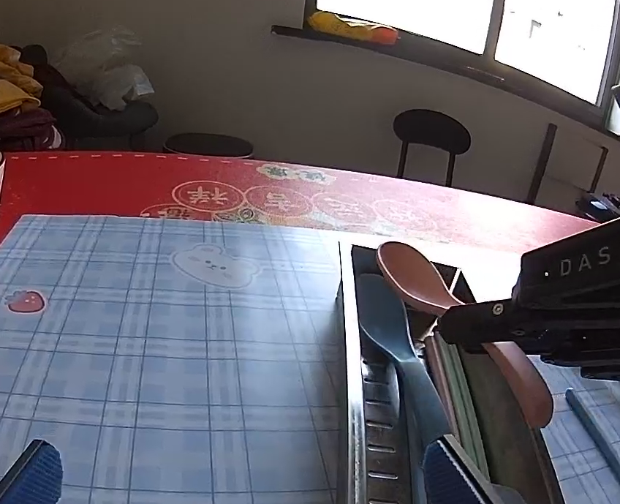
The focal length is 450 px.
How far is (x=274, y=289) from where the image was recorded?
1.018ft

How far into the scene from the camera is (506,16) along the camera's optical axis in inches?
54.70

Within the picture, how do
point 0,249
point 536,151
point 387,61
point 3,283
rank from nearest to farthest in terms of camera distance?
point 3,283 → point 0,249 → point 387,61 → point 536,151

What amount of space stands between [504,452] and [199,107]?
1182mm

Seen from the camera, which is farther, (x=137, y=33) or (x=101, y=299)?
(x=137, y=33)

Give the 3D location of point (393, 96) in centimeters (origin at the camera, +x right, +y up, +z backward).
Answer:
(26.3, 47.3, -129.9)

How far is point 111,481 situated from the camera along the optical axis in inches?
6.04

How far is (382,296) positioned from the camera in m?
0.29

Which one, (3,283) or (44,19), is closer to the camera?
(3,283)

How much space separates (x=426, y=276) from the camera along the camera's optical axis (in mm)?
265

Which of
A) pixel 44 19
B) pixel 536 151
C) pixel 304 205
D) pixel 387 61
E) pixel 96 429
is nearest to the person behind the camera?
pixel 96 429

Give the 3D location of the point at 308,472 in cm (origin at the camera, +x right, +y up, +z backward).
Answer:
(0.2, -9.6, -18.3)

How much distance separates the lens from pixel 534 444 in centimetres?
17.1

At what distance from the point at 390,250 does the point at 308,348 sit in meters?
0.08

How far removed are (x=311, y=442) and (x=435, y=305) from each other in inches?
3.97

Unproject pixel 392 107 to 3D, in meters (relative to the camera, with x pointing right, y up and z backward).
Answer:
(0.258, 0.440, -1.316)

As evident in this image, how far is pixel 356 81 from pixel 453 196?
76.0 centimetres

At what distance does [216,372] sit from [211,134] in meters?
1.08

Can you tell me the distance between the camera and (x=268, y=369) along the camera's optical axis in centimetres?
23.8

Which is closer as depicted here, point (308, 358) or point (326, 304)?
point (308, 358)

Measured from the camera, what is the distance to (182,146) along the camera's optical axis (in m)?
1.08

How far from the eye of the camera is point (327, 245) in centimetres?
39.1

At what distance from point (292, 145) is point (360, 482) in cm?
122.5
